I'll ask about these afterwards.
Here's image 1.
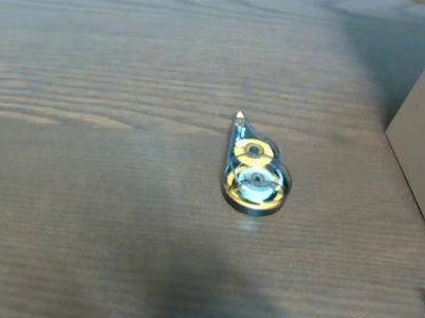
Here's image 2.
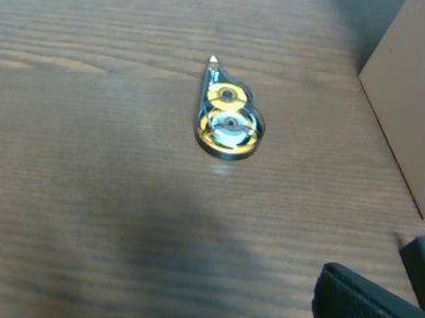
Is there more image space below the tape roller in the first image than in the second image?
no
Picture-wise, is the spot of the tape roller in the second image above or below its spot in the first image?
above
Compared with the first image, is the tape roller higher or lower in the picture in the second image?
higher
